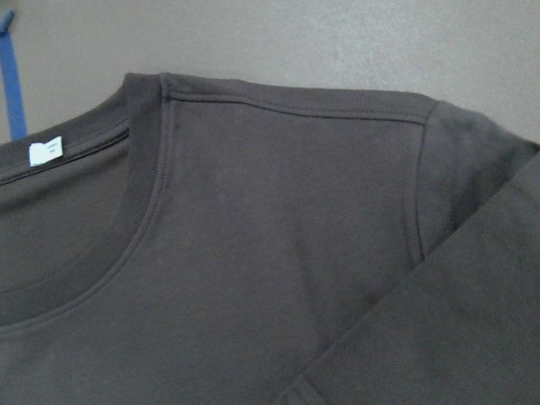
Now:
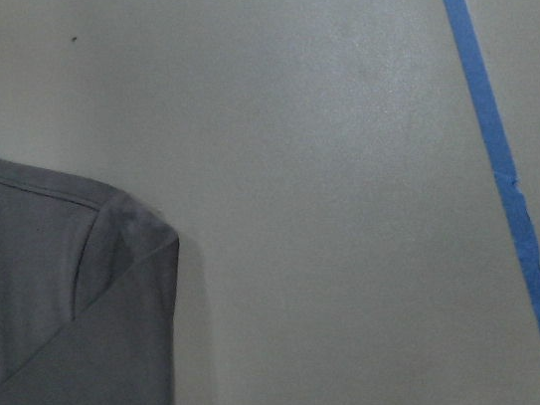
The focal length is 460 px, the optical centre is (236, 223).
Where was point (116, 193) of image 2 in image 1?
[437, 103]
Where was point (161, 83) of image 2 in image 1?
out of view
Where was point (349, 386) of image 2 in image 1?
out of view
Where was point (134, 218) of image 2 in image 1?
[473, 129]
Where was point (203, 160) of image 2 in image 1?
out of view
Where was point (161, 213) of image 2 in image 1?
[505, 120]
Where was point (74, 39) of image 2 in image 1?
out of view
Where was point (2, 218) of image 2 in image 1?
[277, 151]
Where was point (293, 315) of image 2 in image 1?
out of view
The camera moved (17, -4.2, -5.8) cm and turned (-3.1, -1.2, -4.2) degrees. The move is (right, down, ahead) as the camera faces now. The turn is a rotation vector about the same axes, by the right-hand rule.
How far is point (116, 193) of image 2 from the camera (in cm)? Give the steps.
In image 1: (437, 103)
Lens distortion: small
With the camera's turn undone = (437, 103) rotated by (3.1, 1.2, 4.2) degrees = (461, 91)
Disparity in x = 461 − 116 = 345 px
Pixels from centre = 461 − 236 = 225 px
Depth = (focal length × move right − pixels from centre × move ahead) ÷ disparity = (460 × 17 − 225 × (-5.8)) ÷ 345 = (7820 − (-1305)) ÷ 345 = 9125 ÷ 345 = 26.4 cm
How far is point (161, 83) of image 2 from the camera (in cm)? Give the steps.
In image 1: out of view, so can't triangulate
Depth by eye ≈ 27.2 cm
